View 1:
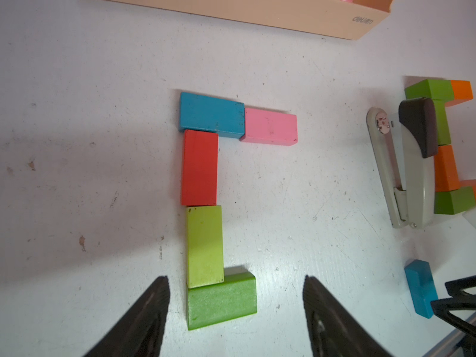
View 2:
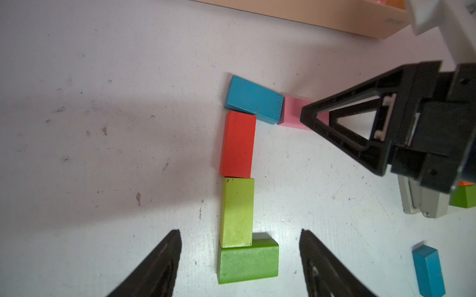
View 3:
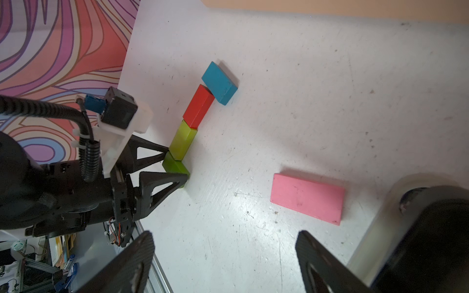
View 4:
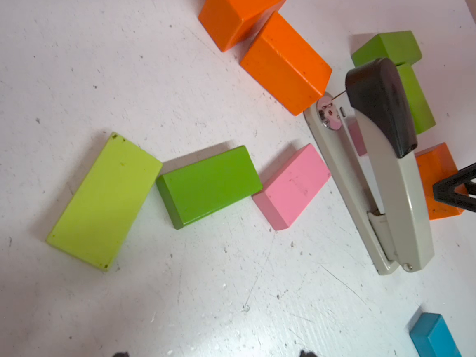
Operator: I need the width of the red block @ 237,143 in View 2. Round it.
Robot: 3 centimeters
